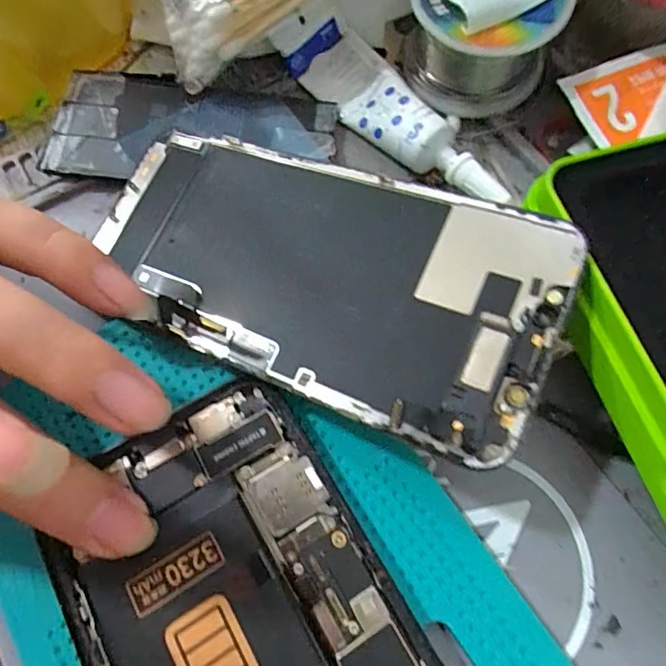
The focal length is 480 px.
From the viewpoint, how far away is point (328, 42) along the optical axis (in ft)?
0.627

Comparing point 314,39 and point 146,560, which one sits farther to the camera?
point 314,39

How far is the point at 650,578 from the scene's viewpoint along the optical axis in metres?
0.133

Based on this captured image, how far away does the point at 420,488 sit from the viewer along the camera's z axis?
0.135m

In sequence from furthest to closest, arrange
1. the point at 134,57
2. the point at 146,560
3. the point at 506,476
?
the point at 134,57 > the point at 506,476 > the point at 146,560

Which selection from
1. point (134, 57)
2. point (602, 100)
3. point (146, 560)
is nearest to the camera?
point (146, 560)

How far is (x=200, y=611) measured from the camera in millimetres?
117

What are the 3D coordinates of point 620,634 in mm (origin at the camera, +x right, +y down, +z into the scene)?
(77, 80, 128)

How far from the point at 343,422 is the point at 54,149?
0.139 metres

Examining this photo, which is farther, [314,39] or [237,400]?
[314,39]

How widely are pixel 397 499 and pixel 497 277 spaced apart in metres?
0.067

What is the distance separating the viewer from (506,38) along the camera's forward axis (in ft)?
0.524

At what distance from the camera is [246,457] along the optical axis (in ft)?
0.433

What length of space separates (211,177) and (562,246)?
11.0cm

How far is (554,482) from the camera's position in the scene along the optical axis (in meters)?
0.142

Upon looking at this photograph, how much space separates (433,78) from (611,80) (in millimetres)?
64

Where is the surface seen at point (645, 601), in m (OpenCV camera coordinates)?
(0.085, 0.073, 0.131)

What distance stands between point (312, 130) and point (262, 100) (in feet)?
0.083

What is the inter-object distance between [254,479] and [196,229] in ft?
0.266

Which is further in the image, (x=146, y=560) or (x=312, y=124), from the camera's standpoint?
(x=312, y=124)

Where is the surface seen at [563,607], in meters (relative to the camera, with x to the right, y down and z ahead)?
(0.062, 0.074, 0.130)

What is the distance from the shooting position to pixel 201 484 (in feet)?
0.425

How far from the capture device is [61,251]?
0.123 meters
